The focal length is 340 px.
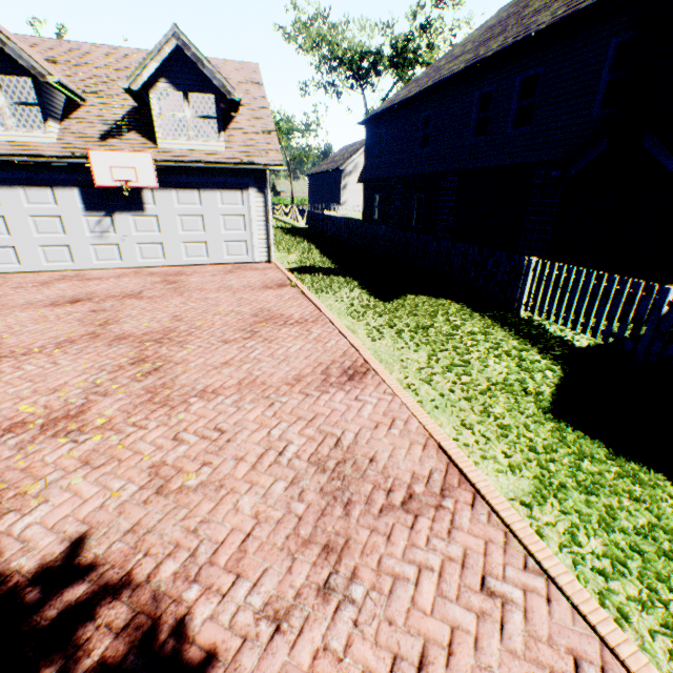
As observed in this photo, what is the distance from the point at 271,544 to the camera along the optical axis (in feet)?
10.2

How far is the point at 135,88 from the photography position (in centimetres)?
1012

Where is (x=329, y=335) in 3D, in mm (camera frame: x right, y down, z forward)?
(-144, -11, 7082)

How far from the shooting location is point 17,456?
3.87m

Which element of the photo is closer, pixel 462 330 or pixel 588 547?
pixel 588 547

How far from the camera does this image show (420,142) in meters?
16.6

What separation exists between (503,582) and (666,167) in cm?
897

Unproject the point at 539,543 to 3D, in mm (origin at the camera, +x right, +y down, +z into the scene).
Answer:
(1905, 1935, 3150)

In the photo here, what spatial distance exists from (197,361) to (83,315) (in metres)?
3.97

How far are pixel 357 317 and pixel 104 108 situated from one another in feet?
38.8

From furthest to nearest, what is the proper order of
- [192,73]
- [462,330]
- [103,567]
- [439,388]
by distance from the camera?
[192,73] > [462,330] > [439,388] > [103,567]

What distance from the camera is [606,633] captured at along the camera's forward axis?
2.56 meters

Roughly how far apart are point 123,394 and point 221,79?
10560 millimetres

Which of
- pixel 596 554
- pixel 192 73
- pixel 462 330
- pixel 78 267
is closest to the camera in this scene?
pixel 596 554

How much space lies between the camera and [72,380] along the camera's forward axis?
533 centimetres

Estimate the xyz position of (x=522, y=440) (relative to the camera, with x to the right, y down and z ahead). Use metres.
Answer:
(2.48, 1.38, 4.49)

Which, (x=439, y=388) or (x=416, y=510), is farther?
(x=439, y=388)

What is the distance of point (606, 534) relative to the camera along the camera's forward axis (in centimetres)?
338

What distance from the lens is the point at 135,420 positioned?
177 inches

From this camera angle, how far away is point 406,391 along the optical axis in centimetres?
537

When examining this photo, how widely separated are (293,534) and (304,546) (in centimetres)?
15

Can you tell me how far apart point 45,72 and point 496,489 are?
1453cm

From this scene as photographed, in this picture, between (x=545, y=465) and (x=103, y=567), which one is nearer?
(x=103, y=567)
